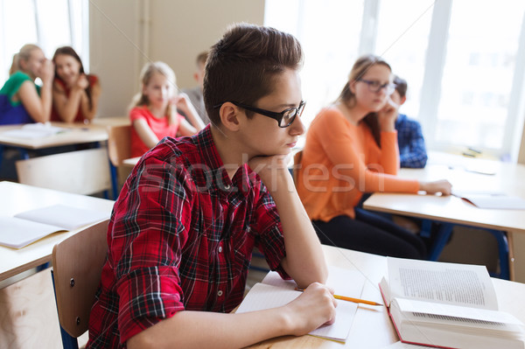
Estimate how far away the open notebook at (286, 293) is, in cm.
96.9
